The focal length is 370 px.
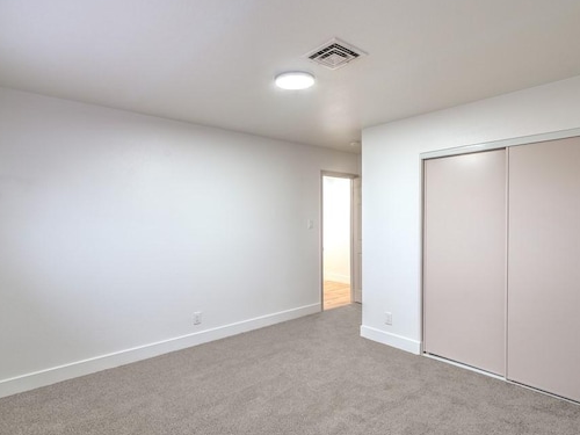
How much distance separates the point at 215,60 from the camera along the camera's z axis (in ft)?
7.86

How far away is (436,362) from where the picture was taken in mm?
3523

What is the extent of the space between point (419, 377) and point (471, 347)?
61cm

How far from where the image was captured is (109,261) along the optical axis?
3.50 metres

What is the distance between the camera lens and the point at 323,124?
405cm

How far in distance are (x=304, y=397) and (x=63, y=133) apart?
298 centimetres

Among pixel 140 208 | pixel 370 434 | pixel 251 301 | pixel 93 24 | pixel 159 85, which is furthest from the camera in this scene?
pixel 251 301

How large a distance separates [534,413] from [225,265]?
3171 millimetres

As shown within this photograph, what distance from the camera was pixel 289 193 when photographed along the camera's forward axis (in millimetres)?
5015

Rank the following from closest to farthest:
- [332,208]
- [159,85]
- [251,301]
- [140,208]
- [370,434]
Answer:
1. [370,434]
2. [159,85]
3. [140,208]
4. [251,301]
5. [332,208]

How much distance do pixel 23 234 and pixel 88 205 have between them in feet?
1.75

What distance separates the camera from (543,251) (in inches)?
113

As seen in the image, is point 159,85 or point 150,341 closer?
point 159,85

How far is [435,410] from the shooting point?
2.65 m

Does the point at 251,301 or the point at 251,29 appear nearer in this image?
the point at 251,29

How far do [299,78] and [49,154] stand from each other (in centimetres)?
222

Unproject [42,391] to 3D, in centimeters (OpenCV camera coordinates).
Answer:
(-199, 140, 303)

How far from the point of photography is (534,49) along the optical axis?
2208mm

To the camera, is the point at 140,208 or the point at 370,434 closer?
the point at 370,434

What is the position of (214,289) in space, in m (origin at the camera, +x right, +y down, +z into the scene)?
(-0.87, 0.82, 4.26)

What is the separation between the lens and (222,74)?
2636mm

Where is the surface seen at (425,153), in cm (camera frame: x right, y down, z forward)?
(135, -64, 364)

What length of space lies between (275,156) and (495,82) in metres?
2.74
